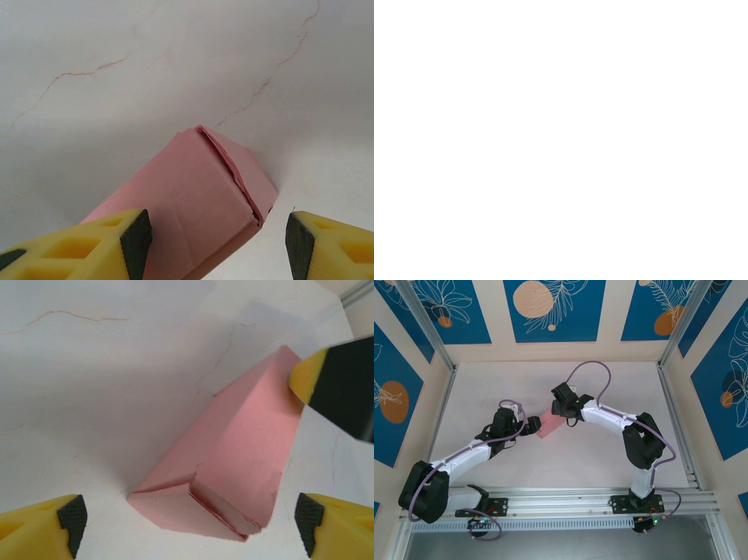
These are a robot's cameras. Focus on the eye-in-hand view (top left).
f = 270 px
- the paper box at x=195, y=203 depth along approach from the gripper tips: 0.9cm
